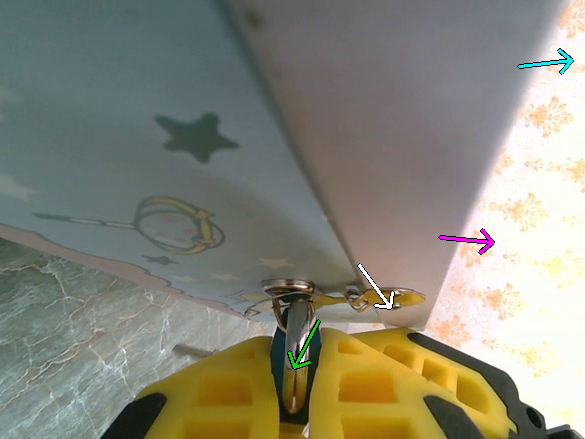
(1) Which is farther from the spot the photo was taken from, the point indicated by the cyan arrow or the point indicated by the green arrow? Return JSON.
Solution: {"answer": "point indicated by the cyan arrow"}
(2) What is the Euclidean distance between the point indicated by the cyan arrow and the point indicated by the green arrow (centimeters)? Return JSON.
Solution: {"answer_cm": 65.4}
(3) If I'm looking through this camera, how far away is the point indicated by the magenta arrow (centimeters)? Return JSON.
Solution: {"answer_cm": 55.9}
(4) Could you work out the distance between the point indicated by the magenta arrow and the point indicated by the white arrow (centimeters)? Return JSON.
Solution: {"answer_cm": 54.4}
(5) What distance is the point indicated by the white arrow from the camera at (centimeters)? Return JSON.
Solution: {"answer_cm": 10.0}
